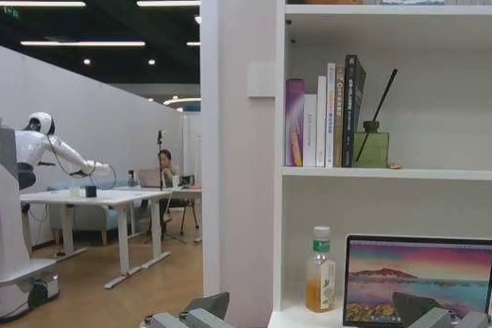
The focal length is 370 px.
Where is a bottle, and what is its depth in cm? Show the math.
Location: (320, 268)
Endpoints: (319, 312), (322, 227)
Size in pixels = √((322 − 319)² + (312 − 227)²) = 85 px
Actual size ≈ 20.4 cm
Distance from the camera = focal length × actual size / size in pixels = 370 × 20.4 / 85 = 88.8 cm
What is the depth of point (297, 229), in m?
1.100
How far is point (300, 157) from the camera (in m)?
0.890
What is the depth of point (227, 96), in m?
1.061
